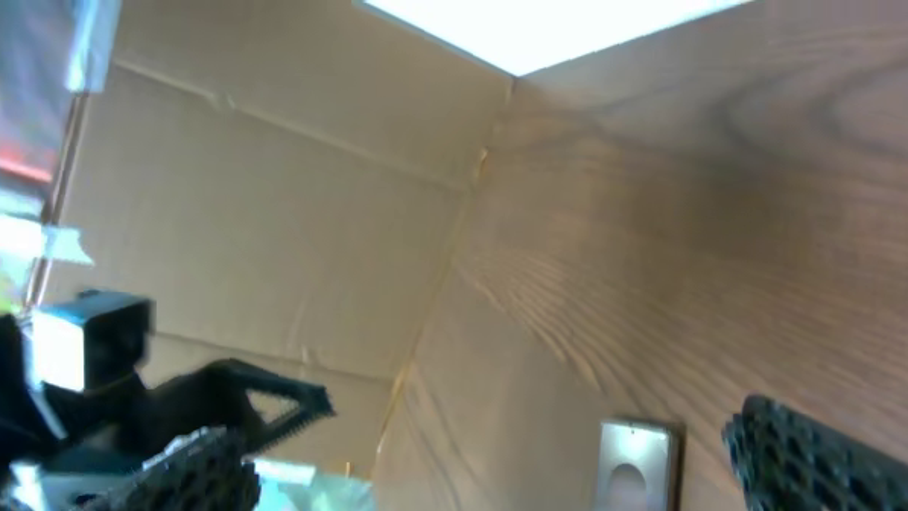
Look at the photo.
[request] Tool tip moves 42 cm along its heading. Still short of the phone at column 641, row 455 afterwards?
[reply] No
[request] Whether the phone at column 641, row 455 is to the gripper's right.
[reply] Yes
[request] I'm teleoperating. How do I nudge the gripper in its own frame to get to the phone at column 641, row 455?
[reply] Right by 12.4 cm; down by 19.8 cm; forward by 19.8 cm
